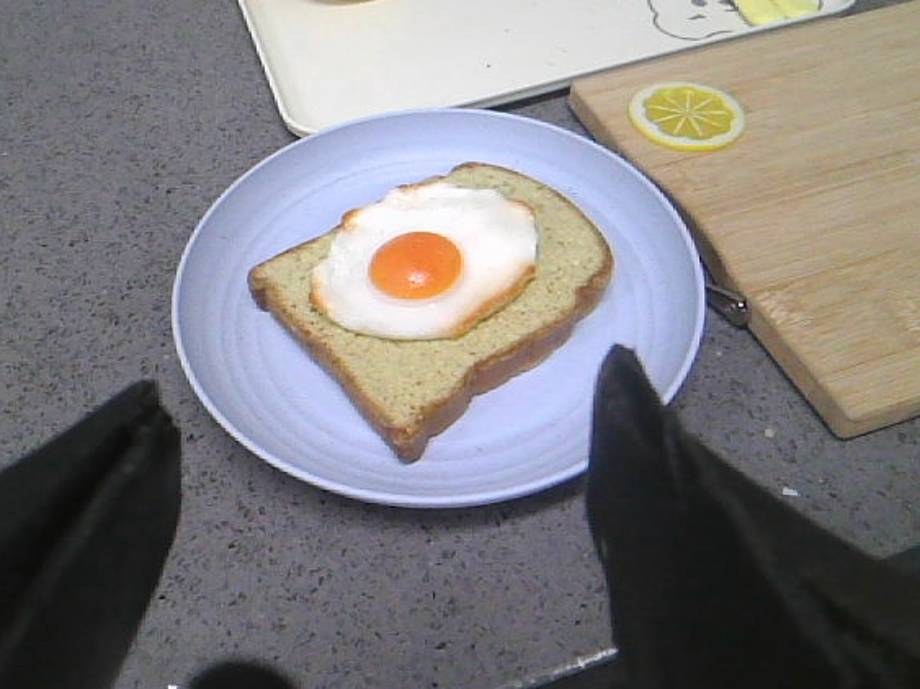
distance between the bread @ (410, 387) and the fried egg @ (422, 262) (mm) = 56
object width the fried egg (mm) = 92
the bread camera depth (mm) = 312
